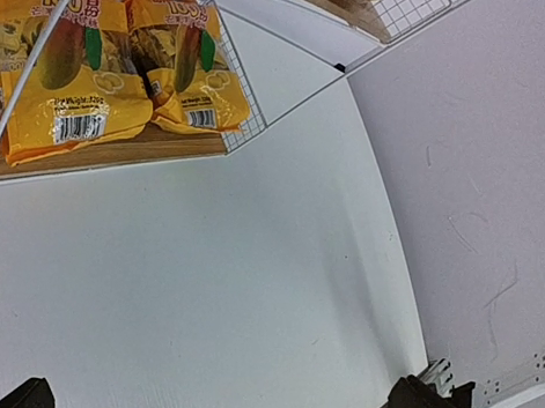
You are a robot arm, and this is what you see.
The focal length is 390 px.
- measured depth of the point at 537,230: 670 mm
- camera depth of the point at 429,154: 830 mm
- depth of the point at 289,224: 547 mm
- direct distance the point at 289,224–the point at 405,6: 593 mm
